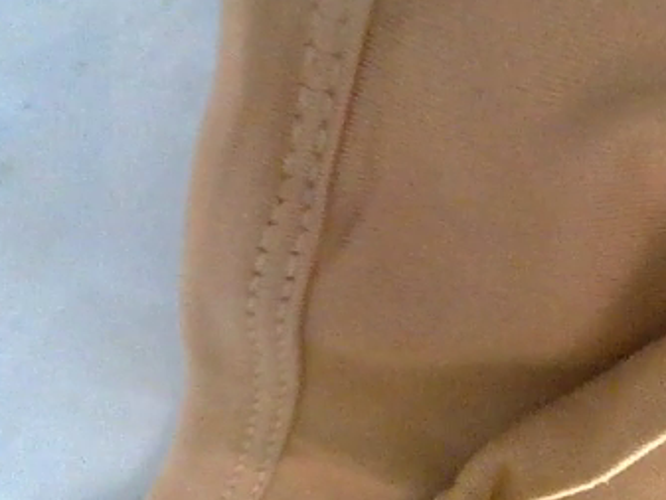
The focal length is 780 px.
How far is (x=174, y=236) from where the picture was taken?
0.288ft

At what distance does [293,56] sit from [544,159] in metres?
0.03

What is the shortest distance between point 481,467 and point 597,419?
0.052 ft

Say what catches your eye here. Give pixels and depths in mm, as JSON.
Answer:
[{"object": "tan t-shirt", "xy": [643, 165], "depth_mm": 74}]

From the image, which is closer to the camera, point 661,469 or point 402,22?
point 402,22

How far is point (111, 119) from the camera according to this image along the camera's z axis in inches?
3.22

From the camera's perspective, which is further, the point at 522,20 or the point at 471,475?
the point at 471,475

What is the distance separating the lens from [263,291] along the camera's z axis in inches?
3.45

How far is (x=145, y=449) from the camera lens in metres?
0.11

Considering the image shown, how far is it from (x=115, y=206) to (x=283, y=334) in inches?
0.90

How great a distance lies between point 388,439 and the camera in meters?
0.10

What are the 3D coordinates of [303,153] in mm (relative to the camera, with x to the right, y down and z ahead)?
(-3, -10, 79)

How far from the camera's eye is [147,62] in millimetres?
78

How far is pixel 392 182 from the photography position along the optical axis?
80mm

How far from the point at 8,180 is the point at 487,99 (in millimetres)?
51

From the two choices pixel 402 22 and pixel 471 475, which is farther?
pixel 471 475

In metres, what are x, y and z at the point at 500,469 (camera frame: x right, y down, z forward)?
(0.021, 0.027, 0.094)

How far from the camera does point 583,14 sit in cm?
6.8
